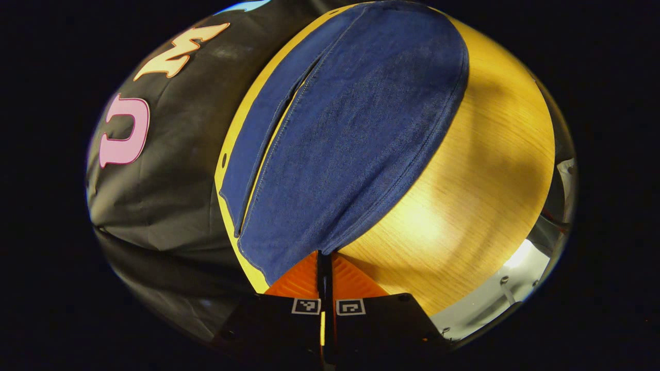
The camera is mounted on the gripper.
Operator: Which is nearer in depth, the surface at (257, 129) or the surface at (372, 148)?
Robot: The surface at (372, 148), I think.
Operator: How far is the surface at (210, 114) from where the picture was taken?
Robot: Its depth is about 0.48 m.
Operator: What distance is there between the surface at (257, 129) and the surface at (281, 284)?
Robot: Close to 0.33 m.
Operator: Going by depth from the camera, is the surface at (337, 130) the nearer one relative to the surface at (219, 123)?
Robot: yes
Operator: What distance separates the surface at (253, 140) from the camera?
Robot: 0.31 m.
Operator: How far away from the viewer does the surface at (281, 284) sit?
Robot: 0.09 m, roughly.
